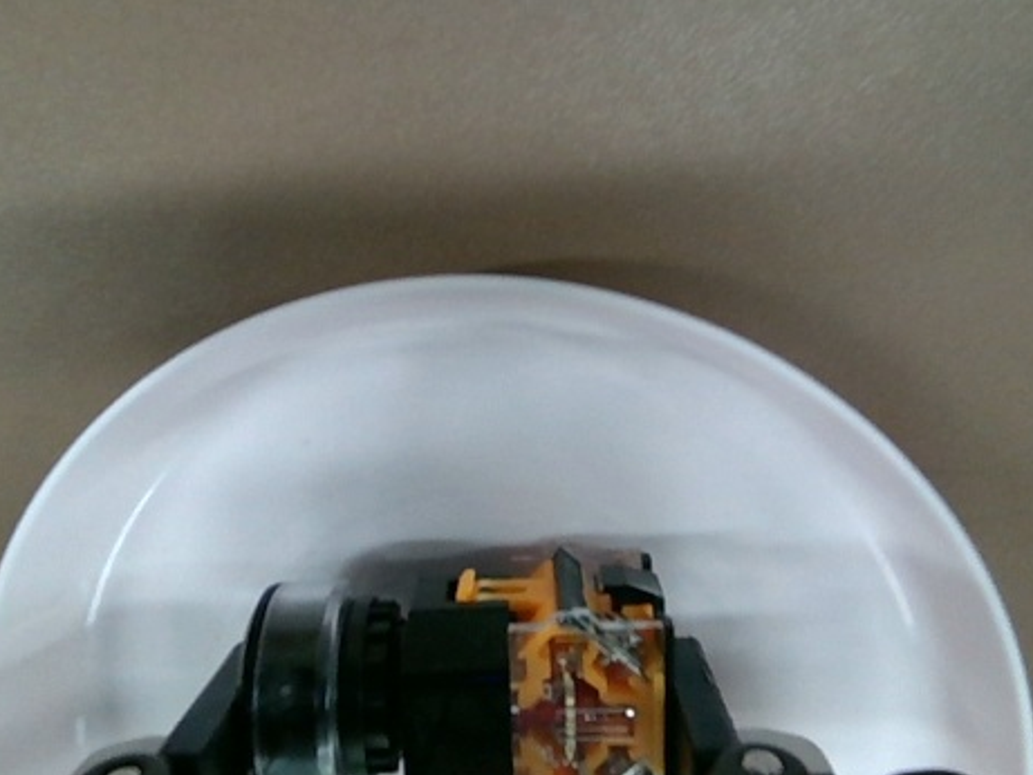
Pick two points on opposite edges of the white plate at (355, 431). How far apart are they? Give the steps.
Real size ≈ 15.8 cm
Edges: (15, 541), (972, 547)
Size in the image = √((972 - 15)² + (547 - 541)²) = 957 px
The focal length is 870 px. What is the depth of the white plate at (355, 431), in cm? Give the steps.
Distance = focal length × real size / size in the image = 870 × 15.8 / 957 = 14.4 cm
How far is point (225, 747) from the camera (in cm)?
12.8
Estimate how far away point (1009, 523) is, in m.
0.152
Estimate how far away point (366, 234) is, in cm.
15.0
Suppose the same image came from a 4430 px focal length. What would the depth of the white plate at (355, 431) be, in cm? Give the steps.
Distance = focal length × real size / size in the image = 4430 × 15.8 / 957 = 73.1 cm
